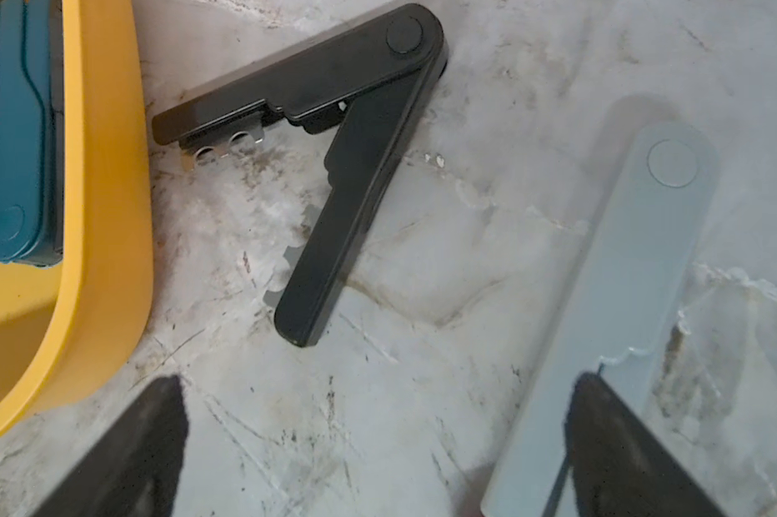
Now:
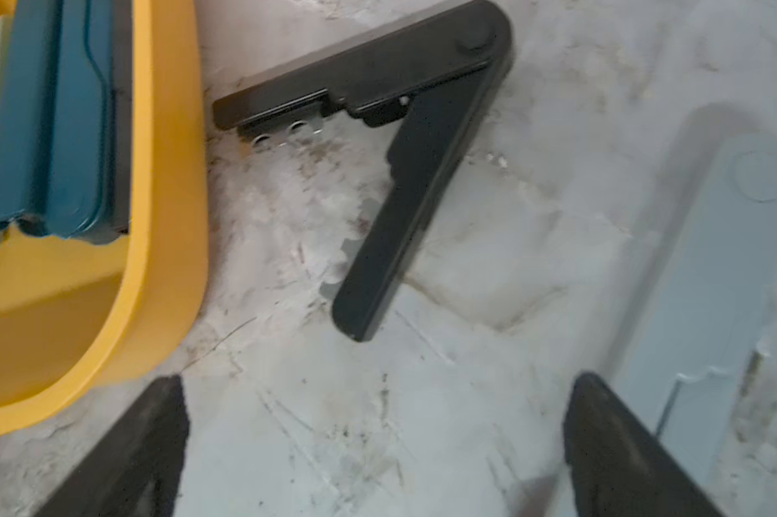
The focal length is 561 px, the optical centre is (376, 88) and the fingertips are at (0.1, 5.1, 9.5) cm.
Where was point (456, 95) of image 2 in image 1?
[391, 98]
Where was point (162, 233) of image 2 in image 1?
[97, 252]
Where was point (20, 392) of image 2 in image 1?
out of view
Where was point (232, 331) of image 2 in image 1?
[180, 345]
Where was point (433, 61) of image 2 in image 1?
[369, 65]
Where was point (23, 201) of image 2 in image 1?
out of view
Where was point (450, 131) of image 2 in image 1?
[386, 134]
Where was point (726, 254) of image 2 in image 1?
[643, 239]
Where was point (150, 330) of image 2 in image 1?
[91, 350]
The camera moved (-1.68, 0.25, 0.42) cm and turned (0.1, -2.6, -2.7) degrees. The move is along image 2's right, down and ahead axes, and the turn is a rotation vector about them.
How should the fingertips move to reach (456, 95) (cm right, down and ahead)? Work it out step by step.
Same point in image 1: (391, 98)
Lens distortion: small
Without the rotation = (391, 98) rotated by (-0.1, 2.6, 2.7) degrees = (416, 100)
Shift in x = 416 − 456 = -40 px
Pixels from centre = 416 − 376 = 40 px
Depth = (focal length × move right − pixels from centre × move ahead) / shift = (561 × (-1.68) − 40 × 0.42) / (-40) = (-942.48 − 16.8) / (-40) = -959.28 / (-40) = 24.0 cm
Right of the camera = (x − centre x) × depth / focal length = (456 − 376) × 24.0 / 561 = 3.4 cm
Down from the camera = (y − centre y) × depth / focal length = (95 − 88) × 24.0 / 561 = 0.3 cm
From the fingertips = (right, down, depth) − fingertips = (3.4, 0.3, 24.0) − (0.1, 5.1, 9.5) = (3.3, -4.8, 14.5) cm
Would the fingertips close on that exact spot? no
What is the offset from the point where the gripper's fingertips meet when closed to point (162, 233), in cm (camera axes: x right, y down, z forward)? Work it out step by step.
Same point in image 1: (97, 252)
Lens distortion: small
Without the rotation = (97, 252) rotated by (-0.1, 2.6, 2.7) degrees = (121, 237)
Shift in x = 121 − 162 = -41 px
Pixels from centre = 121 − 376 = -255 px
Depth = (focal length × move right − pixels from centre × move ahead) / shift = (561 × (-1.68) − (-255) × 0.42) / (-41) = (-942.48 − (-107.1)) / (-41) = -835.38 / (-41) = 20.4 cm
Right of the camera ≈ -7.8 cm
Down from the camera ≈ 4.9 cm
From the fingertips = (right, down, depth) − fingertips = (-7.8, 4.9, 20.4) − (0.1, 5.1, 9.5) = (-7.9, -0.2, 10.9) cm
Would the fingertips close on that exact spot? no
